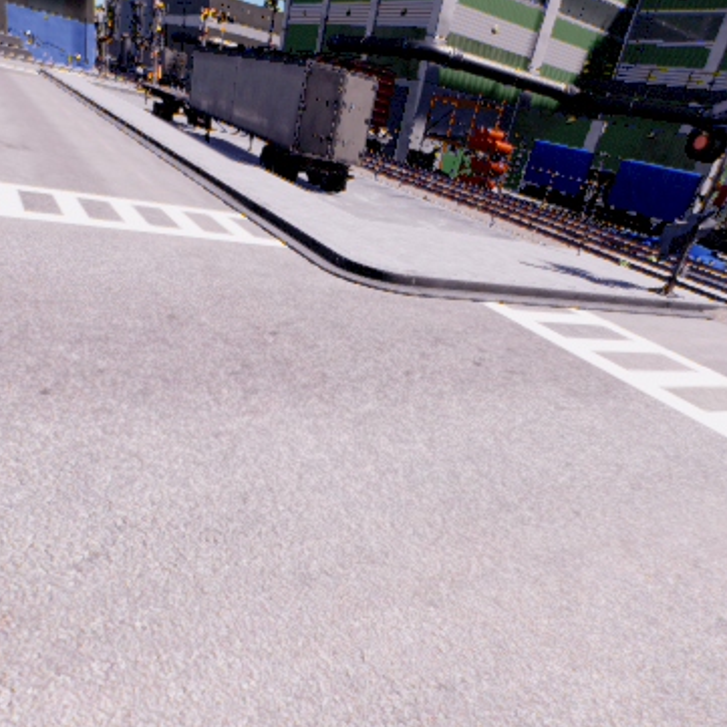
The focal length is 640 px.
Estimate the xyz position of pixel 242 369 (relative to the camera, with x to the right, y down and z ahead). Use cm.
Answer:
(-130, 10, 695)

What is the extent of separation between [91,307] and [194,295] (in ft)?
5.30

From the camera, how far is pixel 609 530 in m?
5.44

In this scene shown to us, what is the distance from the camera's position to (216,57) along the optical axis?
3082 cm

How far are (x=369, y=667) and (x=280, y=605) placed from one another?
66 cm

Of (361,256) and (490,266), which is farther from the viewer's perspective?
(490,266)

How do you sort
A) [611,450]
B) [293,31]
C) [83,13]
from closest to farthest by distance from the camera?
[611,450] < [293,31] < [83,13]

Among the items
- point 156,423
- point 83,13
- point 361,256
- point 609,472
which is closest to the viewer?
point 156,423

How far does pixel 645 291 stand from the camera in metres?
16.6

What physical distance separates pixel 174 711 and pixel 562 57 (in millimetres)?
52244

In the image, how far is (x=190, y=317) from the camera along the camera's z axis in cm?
813

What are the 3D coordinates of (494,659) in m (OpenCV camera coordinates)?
(0.78, 1.77, 3.68)

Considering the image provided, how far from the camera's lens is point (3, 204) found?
11.4 meters

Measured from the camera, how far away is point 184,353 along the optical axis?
701 cm

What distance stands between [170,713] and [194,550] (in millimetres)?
1239

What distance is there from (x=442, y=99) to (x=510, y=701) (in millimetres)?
41873

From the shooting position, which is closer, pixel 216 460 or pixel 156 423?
pixel 216 460

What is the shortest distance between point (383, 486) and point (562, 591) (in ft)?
5.29

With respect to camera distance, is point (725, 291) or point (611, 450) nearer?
point (611, 450)

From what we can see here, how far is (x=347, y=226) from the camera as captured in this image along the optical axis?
617 inches

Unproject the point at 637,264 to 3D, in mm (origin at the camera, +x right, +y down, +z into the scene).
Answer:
(8722, -3001, 21327)

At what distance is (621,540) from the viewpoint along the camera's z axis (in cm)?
532

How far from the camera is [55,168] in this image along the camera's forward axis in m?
15.9
